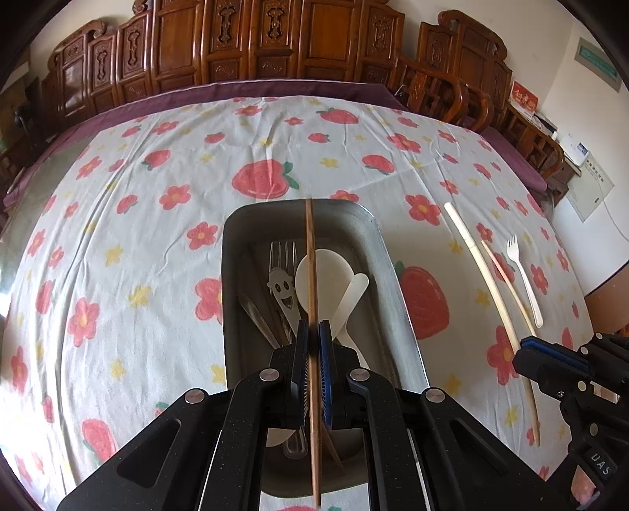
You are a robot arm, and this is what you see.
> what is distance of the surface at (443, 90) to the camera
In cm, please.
58.4 cm
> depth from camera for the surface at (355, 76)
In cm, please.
85.8 cm
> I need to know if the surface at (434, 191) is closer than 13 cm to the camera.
no
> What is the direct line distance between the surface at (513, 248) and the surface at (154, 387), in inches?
18.0 in
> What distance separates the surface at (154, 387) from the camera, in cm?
15.0 cm
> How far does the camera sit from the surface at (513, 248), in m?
0.266 m
